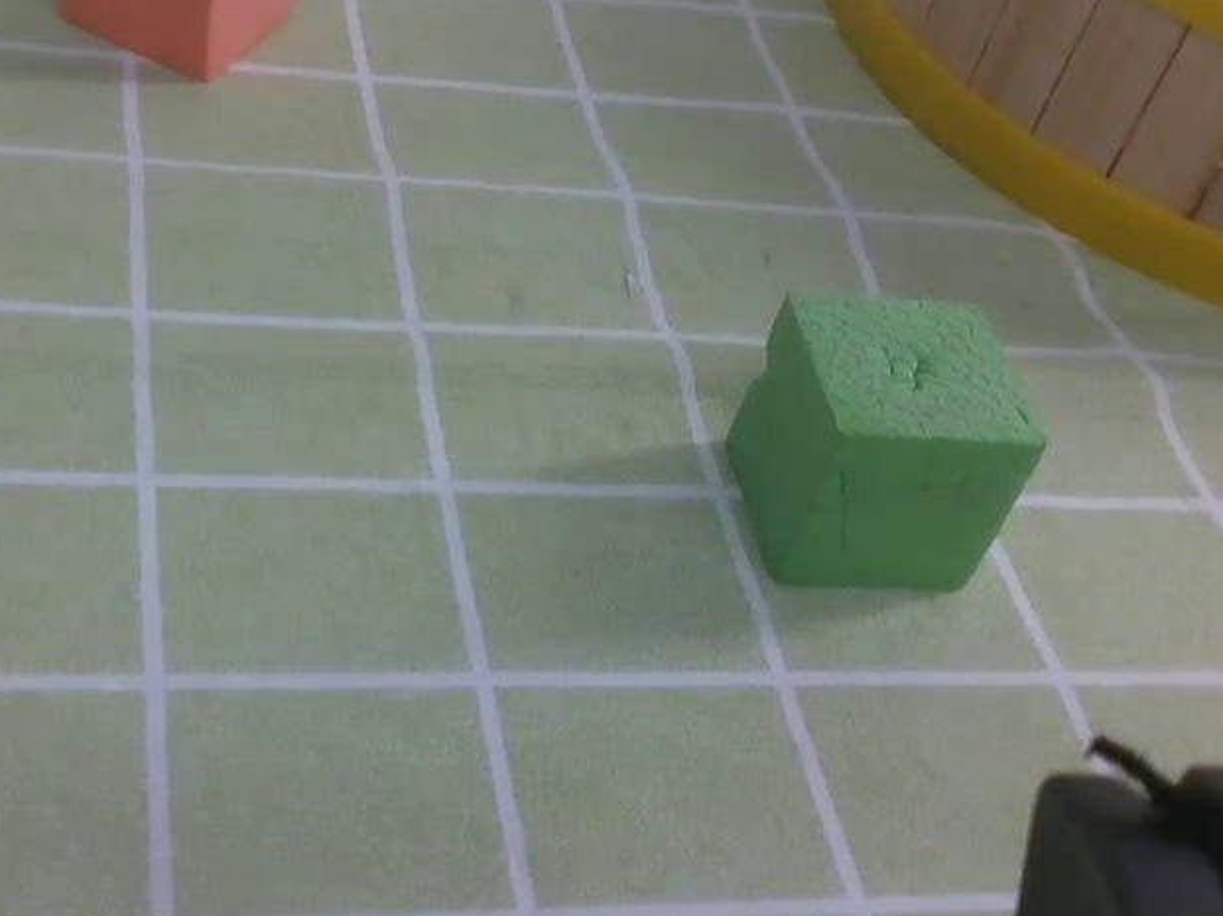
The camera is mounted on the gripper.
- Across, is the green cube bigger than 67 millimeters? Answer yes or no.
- no
